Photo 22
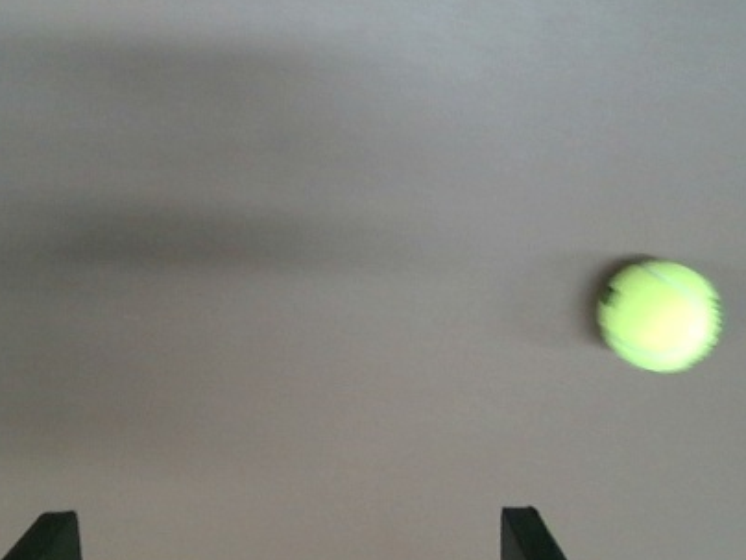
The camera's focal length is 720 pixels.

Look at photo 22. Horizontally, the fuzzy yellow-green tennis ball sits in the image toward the right.
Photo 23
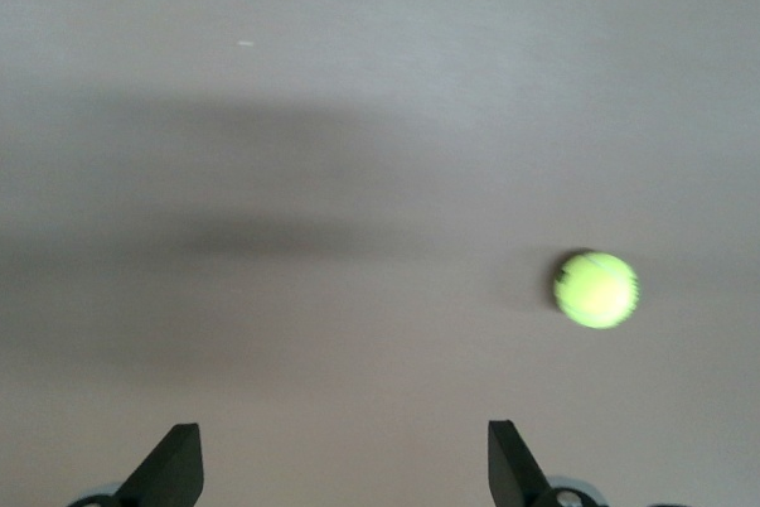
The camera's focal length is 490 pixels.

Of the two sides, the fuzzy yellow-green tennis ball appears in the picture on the right.
